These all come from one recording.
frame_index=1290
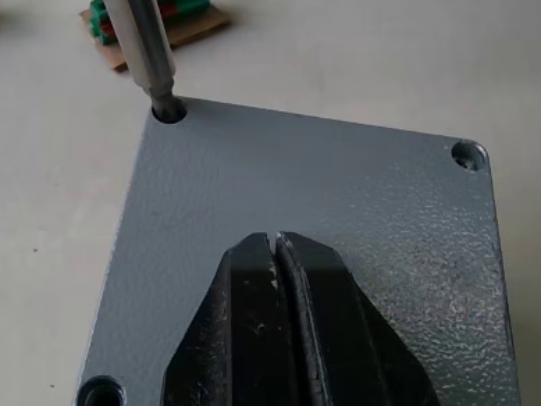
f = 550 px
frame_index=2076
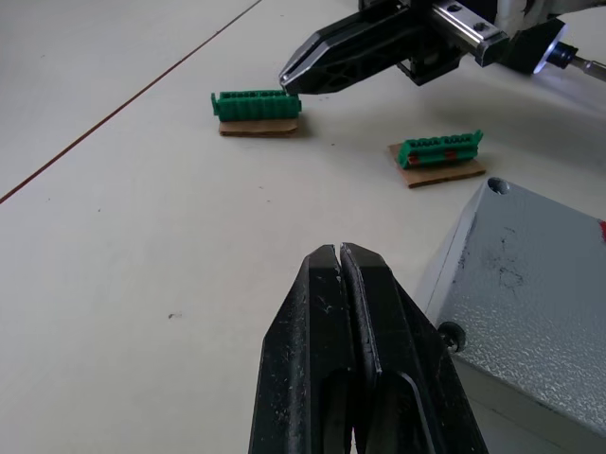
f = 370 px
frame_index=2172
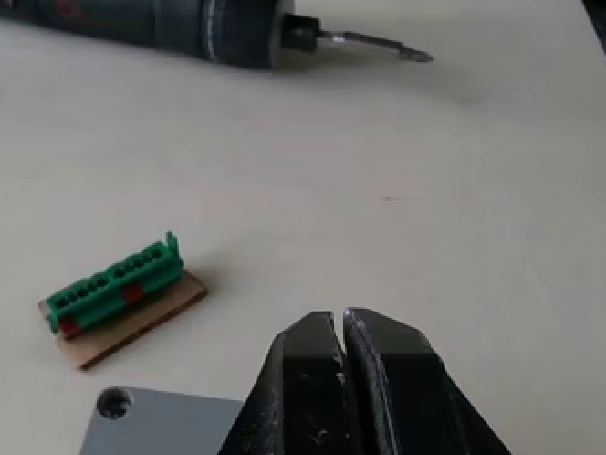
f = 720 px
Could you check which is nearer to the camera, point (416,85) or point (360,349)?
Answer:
point (360,349)
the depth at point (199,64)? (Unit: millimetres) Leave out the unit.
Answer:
331
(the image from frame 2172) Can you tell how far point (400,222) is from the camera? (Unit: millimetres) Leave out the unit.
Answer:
275
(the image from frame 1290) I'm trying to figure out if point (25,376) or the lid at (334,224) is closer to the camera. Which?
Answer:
lid at (334,224)
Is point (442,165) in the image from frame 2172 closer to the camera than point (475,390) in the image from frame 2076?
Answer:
No
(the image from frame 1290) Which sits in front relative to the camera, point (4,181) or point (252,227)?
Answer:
point (252,227)
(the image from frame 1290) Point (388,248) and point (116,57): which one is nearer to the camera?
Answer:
point (388,248)
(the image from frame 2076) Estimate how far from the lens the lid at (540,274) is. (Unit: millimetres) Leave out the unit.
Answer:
110
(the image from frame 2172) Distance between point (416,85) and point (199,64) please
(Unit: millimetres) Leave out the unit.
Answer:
99
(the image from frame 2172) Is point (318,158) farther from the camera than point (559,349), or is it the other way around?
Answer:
point (318,158)
